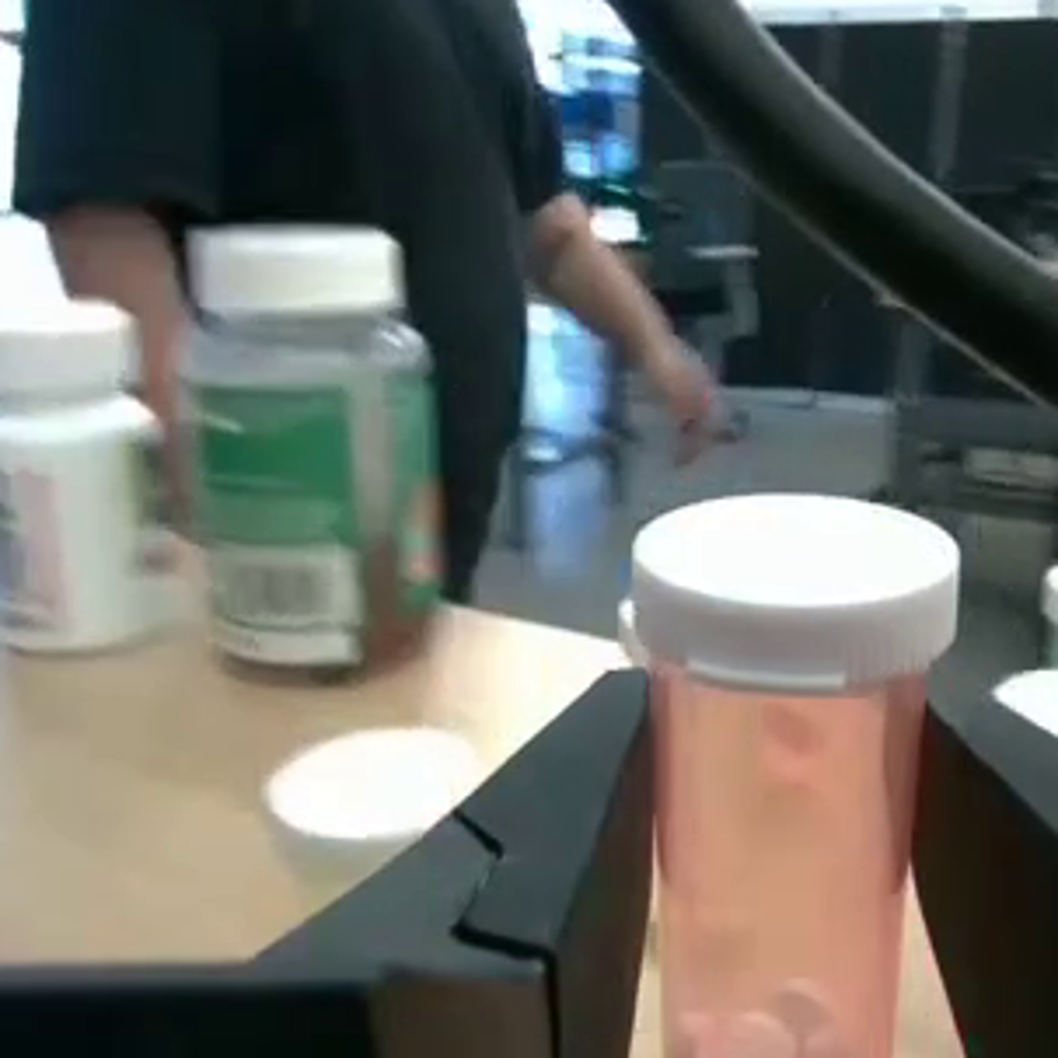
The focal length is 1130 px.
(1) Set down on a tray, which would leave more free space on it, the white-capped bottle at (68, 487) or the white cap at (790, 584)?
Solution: The white cap.
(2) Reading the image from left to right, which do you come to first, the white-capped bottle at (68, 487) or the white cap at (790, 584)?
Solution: The white-capped bottle.
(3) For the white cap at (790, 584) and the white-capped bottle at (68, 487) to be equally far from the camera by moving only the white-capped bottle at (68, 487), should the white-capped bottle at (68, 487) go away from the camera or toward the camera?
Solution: Toward the camera.
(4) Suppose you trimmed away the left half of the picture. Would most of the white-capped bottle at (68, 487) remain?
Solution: No.
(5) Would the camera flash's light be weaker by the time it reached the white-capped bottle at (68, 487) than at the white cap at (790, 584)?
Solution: Yes.
